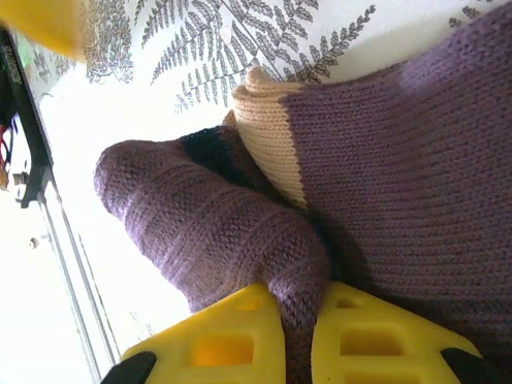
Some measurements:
The side-to-side move that centers the gripper on the purple sock at (x=455, y=162) is 1 in right.
